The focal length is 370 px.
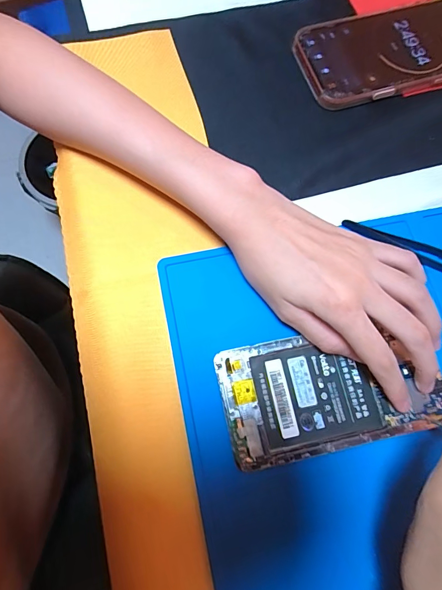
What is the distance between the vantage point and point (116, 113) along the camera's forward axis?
22.8 cm

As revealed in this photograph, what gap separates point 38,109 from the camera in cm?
23.3

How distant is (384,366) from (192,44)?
29.8 centimetres

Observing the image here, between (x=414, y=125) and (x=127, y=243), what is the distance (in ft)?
0.839

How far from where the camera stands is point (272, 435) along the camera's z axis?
0.764ft

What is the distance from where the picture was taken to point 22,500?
1.132 ft

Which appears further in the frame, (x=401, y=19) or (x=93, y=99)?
(x=401, y=19)

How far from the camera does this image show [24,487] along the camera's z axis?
344 mm

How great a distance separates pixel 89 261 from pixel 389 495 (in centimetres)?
24.5

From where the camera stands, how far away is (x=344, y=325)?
8.41 inches

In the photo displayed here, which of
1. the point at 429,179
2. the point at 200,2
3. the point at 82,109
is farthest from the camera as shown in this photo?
the point at 200,2

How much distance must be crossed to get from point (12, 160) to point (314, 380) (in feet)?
4.073

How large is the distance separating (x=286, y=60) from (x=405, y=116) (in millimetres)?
112

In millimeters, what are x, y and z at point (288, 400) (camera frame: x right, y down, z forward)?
(42, 64, 238)

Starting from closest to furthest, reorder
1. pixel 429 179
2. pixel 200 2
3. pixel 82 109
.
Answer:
pixel 82 109, pixel 429 179, pixel 200 2

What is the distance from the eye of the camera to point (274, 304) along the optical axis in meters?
0.233

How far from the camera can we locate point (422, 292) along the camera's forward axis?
21.8 centimetres

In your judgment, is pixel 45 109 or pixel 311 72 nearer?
pixel 45 109

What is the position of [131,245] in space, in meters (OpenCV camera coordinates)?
(-0.066, -0.038, 0.262)

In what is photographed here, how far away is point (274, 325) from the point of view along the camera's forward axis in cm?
25.1

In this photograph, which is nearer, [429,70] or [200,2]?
[429,70]

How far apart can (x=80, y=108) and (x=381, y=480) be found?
0.299 meters

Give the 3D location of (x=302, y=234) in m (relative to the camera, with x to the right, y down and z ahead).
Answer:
(0.050, -0.039, 0.227)
